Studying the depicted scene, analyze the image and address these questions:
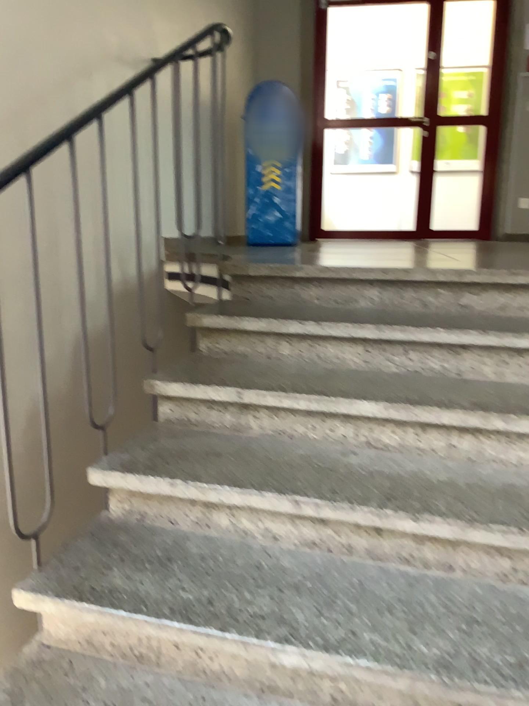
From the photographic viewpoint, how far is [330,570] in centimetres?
138

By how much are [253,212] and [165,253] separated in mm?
1958

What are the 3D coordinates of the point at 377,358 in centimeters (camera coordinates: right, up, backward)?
(37, -4, -192)

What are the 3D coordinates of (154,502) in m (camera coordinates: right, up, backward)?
(-0.30, -0.43, -1.61)

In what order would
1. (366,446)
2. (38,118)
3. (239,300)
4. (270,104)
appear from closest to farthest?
(366,446), (38,118), (239,300), (270,104)

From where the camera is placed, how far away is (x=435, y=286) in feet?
7.01

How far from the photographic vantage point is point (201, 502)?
152 cm

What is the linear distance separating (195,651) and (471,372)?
43.3 inches

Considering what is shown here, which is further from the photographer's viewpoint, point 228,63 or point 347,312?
point 228,63

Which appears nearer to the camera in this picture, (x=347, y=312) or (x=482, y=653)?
(x=482, y=653)

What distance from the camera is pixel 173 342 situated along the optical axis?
2.84 metres

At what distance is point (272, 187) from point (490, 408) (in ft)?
9.41

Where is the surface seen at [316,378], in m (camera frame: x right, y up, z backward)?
(0.17, -0.10, -1.84)

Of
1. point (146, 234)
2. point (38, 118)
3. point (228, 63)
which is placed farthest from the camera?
point (228, 63)

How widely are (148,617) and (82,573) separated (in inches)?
8.9

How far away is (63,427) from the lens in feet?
6.92

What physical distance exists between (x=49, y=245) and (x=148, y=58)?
1242mm

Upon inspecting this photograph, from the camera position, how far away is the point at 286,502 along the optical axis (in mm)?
1426

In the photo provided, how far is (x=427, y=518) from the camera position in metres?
1.36

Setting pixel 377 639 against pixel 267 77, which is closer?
pixel 377 639

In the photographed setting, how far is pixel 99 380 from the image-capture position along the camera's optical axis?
231 centimetres

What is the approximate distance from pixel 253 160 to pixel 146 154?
157 cm

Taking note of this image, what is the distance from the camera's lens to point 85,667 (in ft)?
4.28
